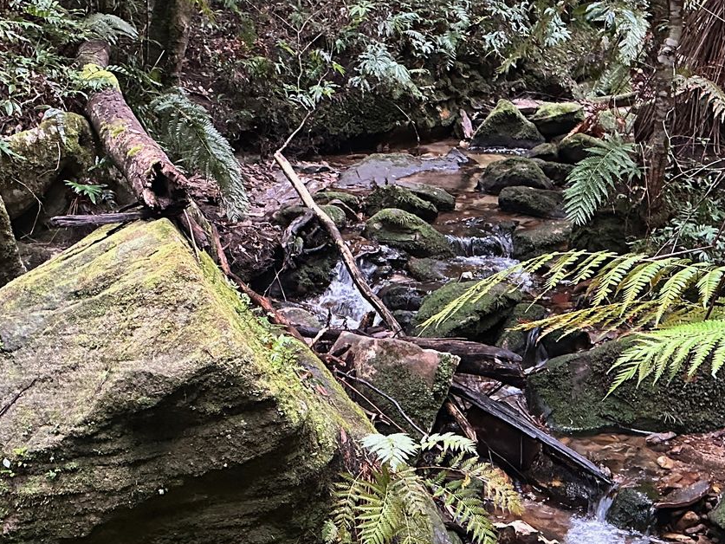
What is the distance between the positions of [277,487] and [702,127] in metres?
4.48

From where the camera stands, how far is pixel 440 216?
380 inches

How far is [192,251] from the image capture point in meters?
4.19

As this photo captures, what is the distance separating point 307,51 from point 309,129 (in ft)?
3.64

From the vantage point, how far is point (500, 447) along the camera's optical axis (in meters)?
5.68

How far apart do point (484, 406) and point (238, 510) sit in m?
2.55

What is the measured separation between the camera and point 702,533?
192 inches

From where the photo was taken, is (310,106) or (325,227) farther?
(310,106)

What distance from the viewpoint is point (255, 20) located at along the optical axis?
41.1 feet

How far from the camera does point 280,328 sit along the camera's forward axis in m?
4.96

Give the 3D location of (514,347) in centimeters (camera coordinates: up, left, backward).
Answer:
(-60, -113, -669)

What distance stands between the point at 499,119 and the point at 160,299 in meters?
9.90

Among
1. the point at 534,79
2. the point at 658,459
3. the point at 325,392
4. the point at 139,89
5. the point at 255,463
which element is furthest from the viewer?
the point at 534,79

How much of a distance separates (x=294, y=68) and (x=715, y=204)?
21.8 feet

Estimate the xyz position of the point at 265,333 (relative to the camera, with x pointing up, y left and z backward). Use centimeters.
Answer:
(-30, 46, -414)

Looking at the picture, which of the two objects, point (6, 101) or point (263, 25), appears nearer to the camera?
point (6, 101)

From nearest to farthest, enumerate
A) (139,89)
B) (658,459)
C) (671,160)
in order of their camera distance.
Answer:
(658,459) → (671,160) → (139,89)

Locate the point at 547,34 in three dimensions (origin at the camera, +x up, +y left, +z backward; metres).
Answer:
(1.67, -1.32, -6.79)

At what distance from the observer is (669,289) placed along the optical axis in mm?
2393

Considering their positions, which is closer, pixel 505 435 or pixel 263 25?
pixel 505 435

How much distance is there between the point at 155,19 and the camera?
9037mm

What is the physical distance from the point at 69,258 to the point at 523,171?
22.4 ft

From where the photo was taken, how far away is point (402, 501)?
3.63 m
